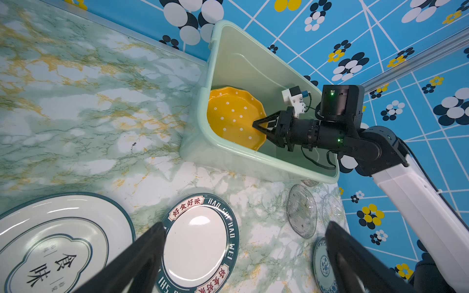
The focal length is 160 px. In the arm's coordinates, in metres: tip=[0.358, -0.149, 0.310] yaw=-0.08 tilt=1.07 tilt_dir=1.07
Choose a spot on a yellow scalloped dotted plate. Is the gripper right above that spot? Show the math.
Yellow scalloped dotted plate: pixel (232, 116)
Going straight down, the gripper lands at: (149, 226)
Gap right in the image ≈ 0.128 m
Gap up in the image ≈ 0.237 m
Image right, in the arm's axes = (cos(yaw), sin(yaw)) = (cos(-0.08), sin(-0.08)) = (0.997, -0.080)
Image up, in the arm's axes = (-sin(yaw), cos(yaw)) = (0.080, 0.997)
Move = gap right · image right + gap up · image up = 0.128 · (0.997, -0.080) + 0.237 · (0.080, 0.997) = (0.147, 0.226) m
New position = tip + move = (0.358, -0.149) + (0.147, 0.226) = (0.505, 0.077) m
Distance to move = √(0.147² + 0.226²) = 0.270 m
Lined up (within 0.02 m)? 0.270 ≥ 0.02, so no
